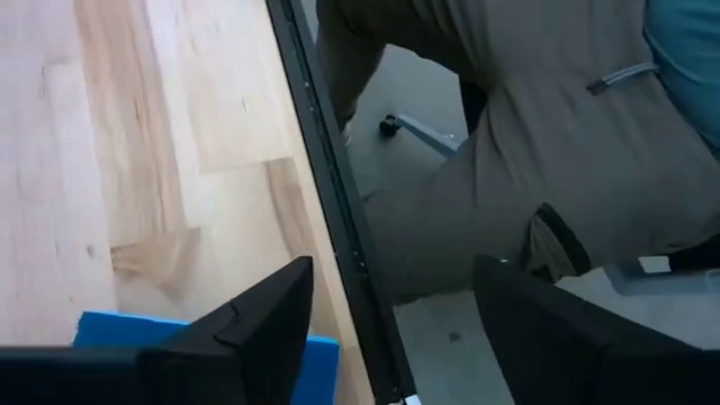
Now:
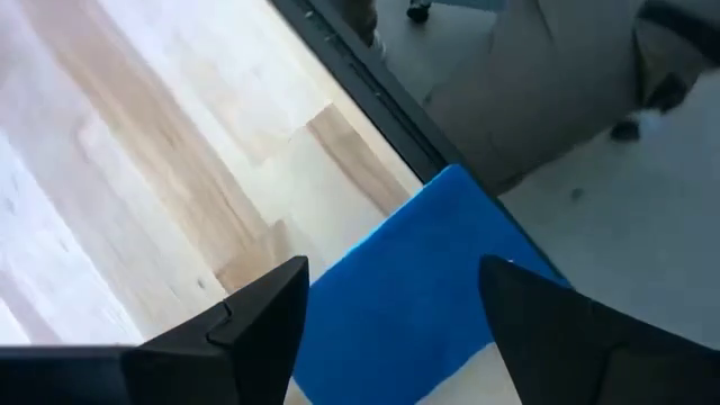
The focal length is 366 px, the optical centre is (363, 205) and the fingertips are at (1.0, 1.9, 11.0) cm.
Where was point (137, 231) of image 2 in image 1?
[55, 176]
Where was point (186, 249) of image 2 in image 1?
[95, 213]
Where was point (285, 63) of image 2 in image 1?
[270, 109]
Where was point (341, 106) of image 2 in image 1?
[298, 162]
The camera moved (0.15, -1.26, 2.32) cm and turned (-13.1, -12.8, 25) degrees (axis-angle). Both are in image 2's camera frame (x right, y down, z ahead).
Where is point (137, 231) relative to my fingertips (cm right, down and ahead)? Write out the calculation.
Match in image 1: (55, 176)
Lens distortion: small
Without the rotation = (55, 176) rotated by (13.1, 12.8, -25) degrees = (169, 203)
Shift in x = 169 - 137 = 32 px
Pixels from centre = 169 - 363 = -194 px
Depth = (focal length * move right - pixels from centre * move ahead) / shift = (366 * 0.15 - (-194) * 2.32) / 32 = (54.9 - (-450.08)) / 32 = 504.98 / 32 = 15.8 cm
Right of the camera = (x - centre x) * depth / focal length = (137 - 363) * 15.8 / 366 = -9.8 cm
Down from the camera = (y - centre y) * depth / focal length = (231 - 205) * 15.8 / 366 = 1.1 cm
From the fingertips = (right, down, depth) - fingertips = (-9.8, 1.1, 15.8) - (1.0, 1.9, 11.0) = (-10.8, -0.8, 4.8) cm
Would closing now pinch that exact spot? no
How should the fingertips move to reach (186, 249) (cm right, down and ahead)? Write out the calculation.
Match in image 1: (95, 213)
Lens distortion: small
Without the rotation = (95, 213) rotated by (13.1, 12.8, -25) degrees = (212, 218)
Shift in y = 218 - 249 = -31 px
Pixels from centre = 218 - 205 = 13 px
Depth = (focal length * move down - pixels from centre * move ahead) / shift = (366 * (-1.26) - 13 * 2.32) / (-31) = (-461.16 - 30.16) / (-31) = -491.32 / (-31) = 15.8 cm
Right of the camera = (x - centre x) * depth / focal length = (186 - 363) * 15.8 / 366 = -7.6 cm
Down from the camera = (y - centre y) * depth / focal length = (249 - 205) * 15.8 / 366 = 1.9 cm
From the fingertips = (right, down, depth) - fingertips = (-7.6, 1.9, 15.8) - (1.0, 1.9, 11.0) = (-8.6, 0.0, 4.8) cm
Would closing now pinch that exact spot? no
